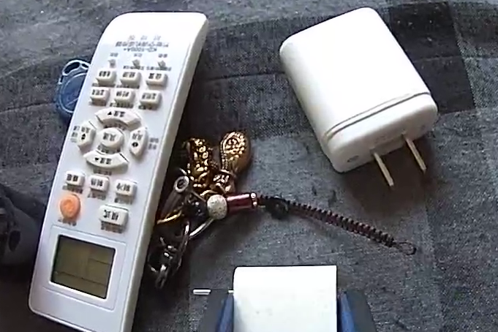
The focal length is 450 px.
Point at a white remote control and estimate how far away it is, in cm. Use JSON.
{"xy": [98, 219], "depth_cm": 15.6}
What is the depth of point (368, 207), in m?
0.161
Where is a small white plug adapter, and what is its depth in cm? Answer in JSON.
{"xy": [366, 104], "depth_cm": 14.9}
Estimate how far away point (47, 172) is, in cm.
17.8
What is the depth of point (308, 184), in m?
0.167
